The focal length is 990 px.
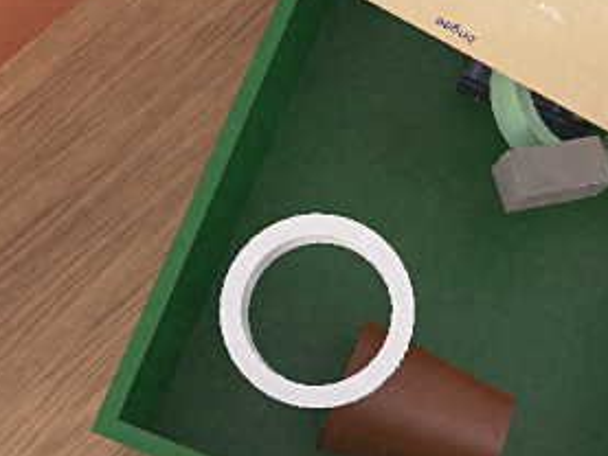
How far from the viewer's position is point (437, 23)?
51.3cm

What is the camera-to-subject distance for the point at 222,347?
23.33 inches

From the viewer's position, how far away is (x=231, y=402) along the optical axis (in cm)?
58.4

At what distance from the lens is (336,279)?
606 millimetres

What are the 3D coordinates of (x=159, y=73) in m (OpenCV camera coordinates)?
(-0.094, -0.100, 0.644)

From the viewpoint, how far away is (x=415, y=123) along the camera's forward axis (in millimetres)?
635

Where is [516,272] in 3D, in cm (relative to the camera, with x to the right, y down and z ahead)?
(12.9, 2.8, 61.0)

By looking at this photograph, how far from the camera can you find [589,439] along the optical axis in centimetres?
58.3

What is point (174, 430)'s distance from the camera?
57.8 centimetres

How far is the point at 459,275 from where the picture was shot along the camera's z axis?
608 mm

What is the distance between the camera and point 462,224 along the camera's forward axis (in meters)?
0.62
